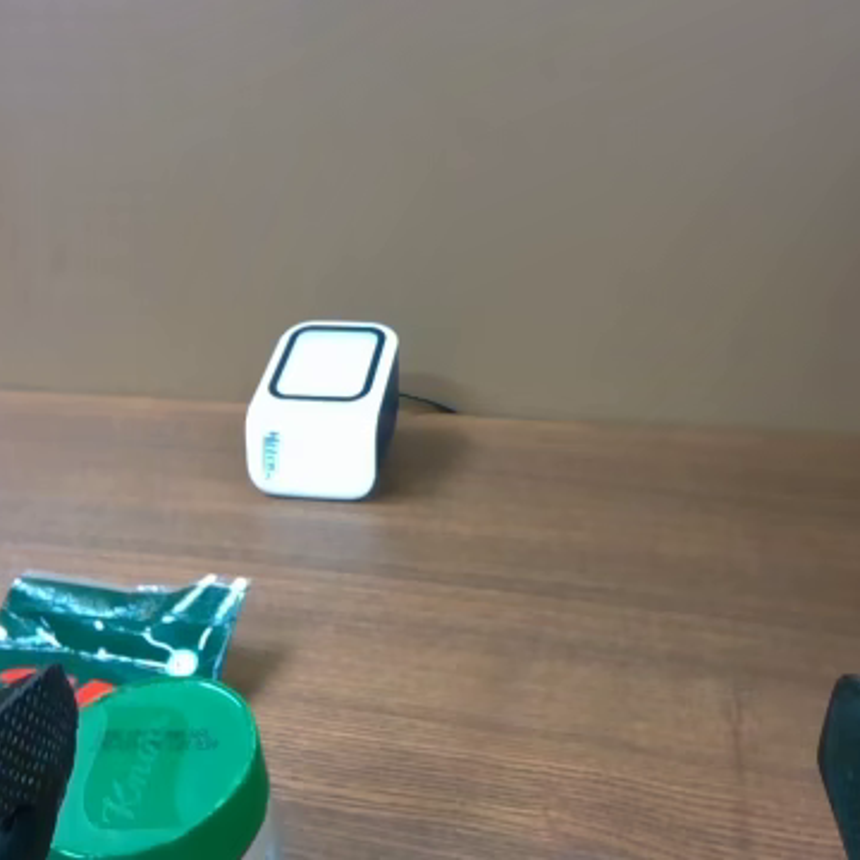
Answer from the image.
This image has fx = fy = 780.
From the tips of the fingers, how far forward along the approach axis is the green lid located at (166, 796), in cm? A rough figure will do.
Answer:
8 centimeters
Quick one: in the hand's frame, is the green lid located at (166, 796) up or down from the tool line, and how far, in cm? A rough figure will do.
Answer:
down by 11 centimeters
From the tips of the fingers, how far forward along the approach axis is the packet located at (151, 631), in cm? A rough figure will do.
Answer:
22 centimeters
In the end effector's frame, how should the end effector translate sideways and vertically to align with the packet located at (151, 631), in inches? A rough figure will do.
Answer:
left by 6 inches, down by 7 inches
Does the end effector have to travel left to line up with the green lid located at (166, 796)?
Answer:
yes
